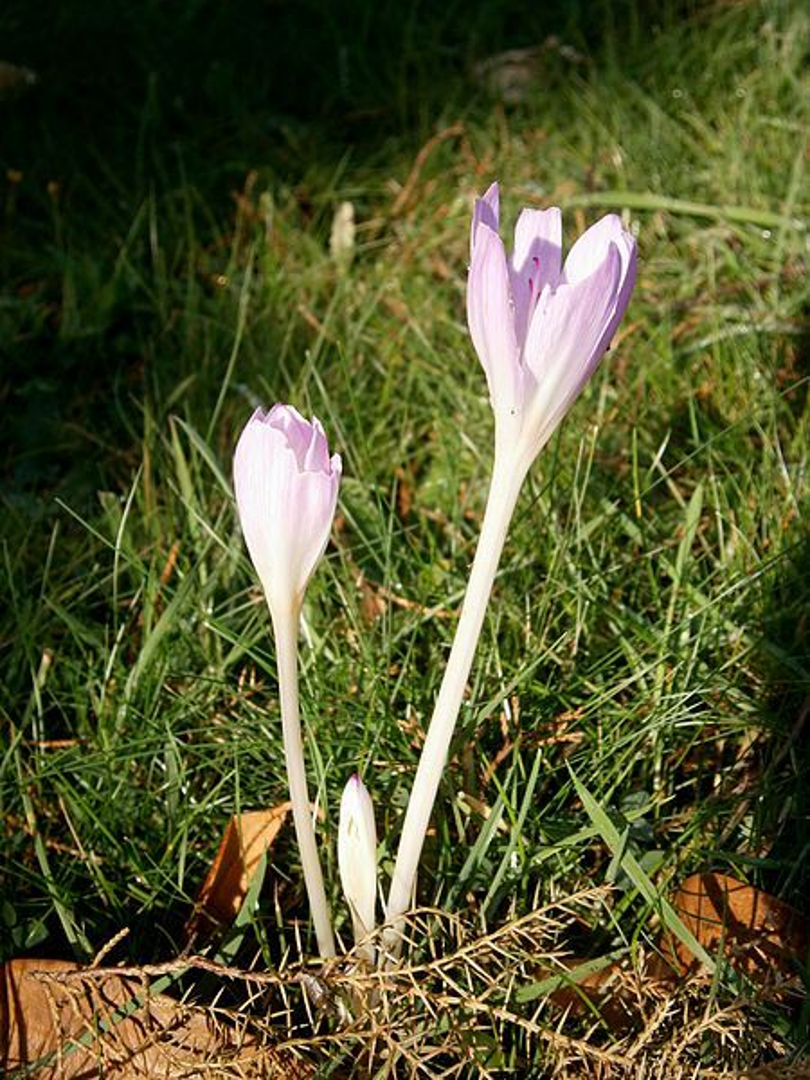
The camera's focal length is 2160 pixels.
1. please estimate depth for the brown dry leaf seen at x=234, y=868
571 mm
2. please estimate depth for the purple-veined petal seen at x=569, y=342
468 mm
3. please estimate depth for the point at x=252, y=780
599 mm
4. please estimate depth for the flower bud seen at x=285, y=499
474 mm
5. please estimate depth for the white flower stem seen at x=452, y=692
496 mm
